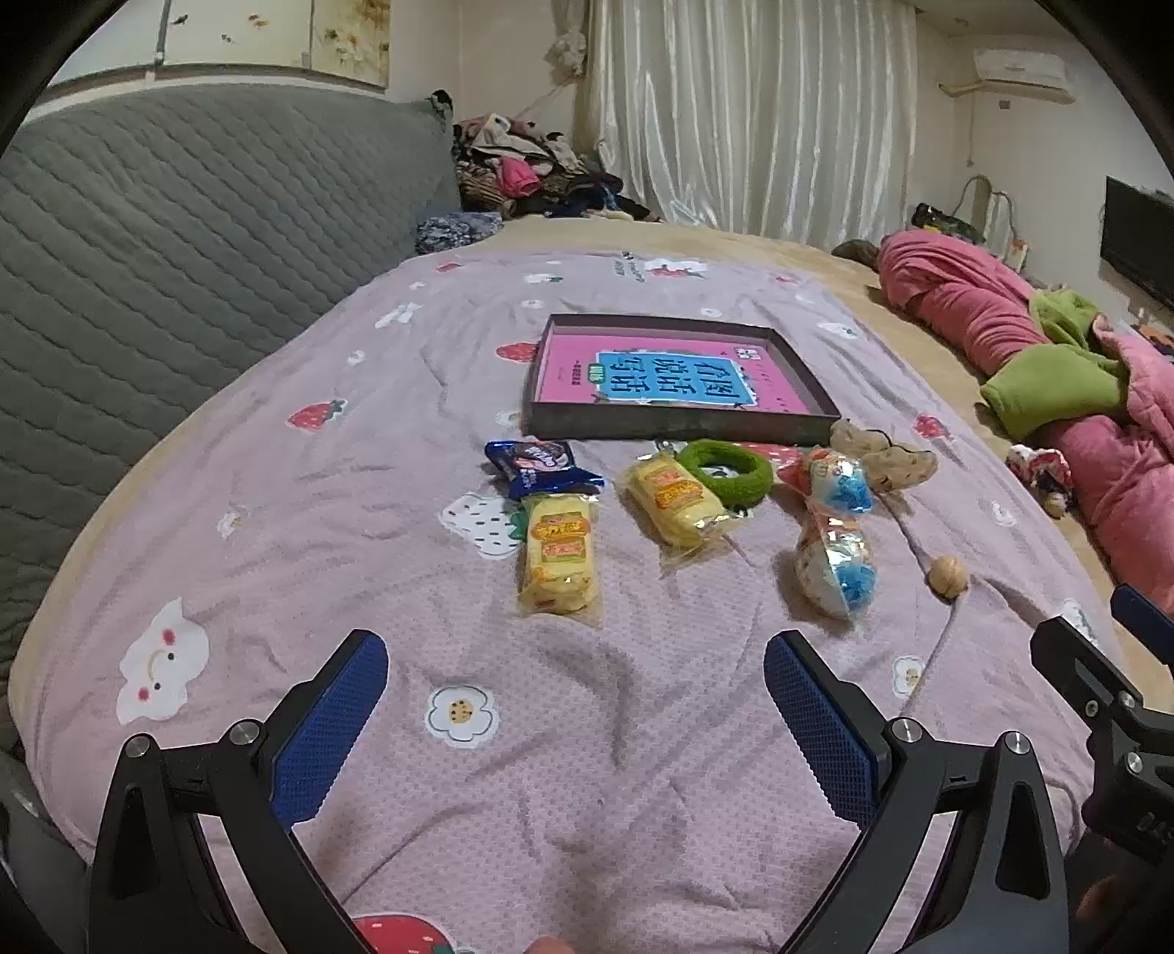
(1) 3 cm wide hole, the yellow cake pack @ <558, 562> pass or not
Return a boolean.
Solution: False
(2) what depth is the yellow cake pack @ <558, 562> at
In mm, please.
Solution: 262 mm
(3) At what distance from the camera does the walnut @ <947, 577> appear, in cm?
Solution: 25.1 cm
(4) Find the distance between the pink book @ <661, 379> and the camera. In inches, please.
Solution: 19.1 in
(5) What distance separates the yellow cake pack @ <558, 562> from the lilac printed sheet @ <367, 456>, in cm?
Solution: 21.6 cm
